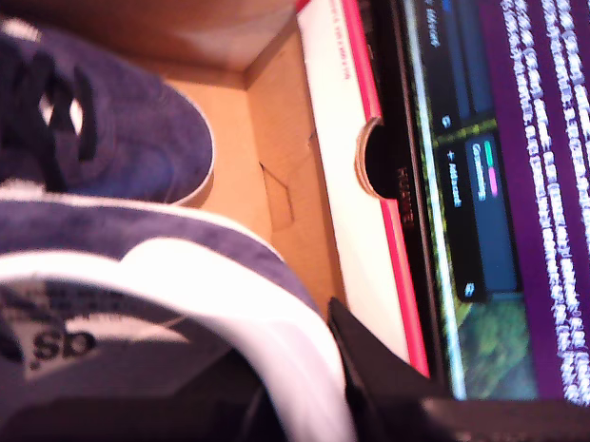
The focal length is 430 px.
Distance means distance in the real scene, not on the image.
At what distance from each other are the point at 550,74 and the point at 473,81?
0.033m

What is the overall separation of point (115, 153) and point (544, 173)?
0.616ft

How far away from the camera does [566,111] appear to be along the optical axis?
174mm

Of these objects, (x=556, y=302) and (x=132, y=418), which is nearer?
(x=132, y=418)

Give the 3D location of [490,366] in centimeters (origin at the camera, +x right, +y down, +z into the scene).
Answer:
(8.7, 6.5, 19.3)

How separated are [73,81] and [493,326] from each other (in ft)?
0.703

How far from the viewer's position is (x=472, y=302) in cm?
20.0

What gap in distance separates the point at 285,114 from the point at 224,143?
49 mm

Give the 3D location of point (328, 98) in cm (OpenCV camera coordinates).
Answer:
(1.8, -6.7, 23.6)

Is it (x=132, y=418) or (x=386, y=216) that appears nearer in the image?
(x=132, y=418)

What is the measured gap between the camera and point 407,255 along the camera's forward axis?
0.700 ft

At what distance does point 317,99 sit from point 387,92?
0.131 ft

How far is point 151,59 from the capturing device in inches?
10.67

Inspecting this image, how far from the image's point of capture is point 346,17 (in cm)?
22.0

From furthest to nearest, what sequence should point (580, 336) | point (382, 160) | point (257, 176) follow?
1. point (257, 176)
2. point (382, 160)
3. point (580, 336)

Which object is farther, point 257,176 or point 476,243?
point 257,176

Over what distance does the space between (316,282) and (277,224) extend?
5.8 centimetres

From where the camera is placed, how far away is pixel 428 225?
21.2 cm

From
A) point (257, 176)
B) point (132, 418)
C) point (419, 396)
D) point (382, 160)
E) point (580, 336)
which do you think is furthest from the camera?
point (257, 176)

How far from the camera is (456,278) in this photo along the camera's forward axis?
0.205 metres

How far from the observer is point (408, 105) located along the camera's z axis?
0.722 feet

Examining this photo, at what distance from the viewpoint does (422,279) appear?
0.686 feet

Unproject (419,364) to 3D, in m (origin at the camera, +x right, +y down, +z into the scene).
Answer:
(0.057, 0.067, 0.201)
